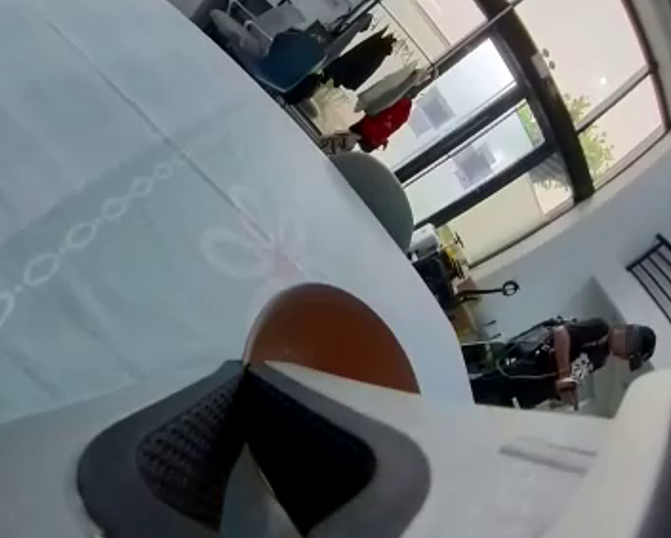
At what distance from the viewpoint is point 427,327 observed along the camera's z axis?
540mm

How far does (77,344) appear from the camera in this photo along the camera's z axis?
0.288 feet

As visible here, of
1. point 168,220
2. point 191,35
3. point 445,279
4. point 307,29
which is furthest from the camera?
point 445,279

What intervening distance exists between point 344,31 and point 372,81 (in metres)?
0.643

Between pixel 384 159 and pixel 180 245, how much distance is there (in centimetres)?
358.0

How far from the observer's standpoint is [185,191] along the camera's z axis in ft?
0.579

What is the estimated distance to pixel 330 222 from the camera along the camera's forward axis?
370 millimetres

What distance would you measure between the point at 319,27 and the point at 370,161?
2.760m

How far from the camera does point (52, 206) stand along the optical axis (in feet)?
0.300

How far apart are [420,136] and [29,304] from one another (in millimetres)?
3709

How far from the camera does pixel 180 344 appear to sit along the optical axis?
0.436 ft

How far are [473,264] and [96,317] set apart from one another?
4.577m

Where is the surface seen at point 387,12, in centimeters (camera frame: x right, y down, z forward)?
(70.7, -246.1, 228.1)

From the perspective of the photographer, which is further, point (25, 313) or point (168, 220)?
point (168, 220)

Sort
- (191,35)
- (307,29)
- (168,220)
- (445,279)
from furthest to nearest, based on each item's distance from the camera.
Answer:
(445,279), (307,29), (191,35), (168,220)

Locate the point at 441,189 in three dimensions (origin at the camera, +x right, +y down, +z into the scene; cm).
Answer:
(135.7, -94.6, 362.2)

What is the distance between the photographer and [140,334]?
115 mm

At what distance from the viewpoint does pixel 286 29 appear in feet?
5.955

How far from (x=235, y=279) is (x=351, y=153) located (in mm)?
431

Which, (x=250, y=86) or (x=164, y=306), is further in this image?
(x=250, y=86)

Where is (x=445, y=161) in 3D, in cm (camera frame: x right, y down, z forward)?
(136.8, -123.7, 339.9)

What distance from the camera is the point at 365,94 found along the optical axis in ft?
8.309

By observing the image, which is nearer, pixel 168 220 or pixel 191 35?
pixel 168 220
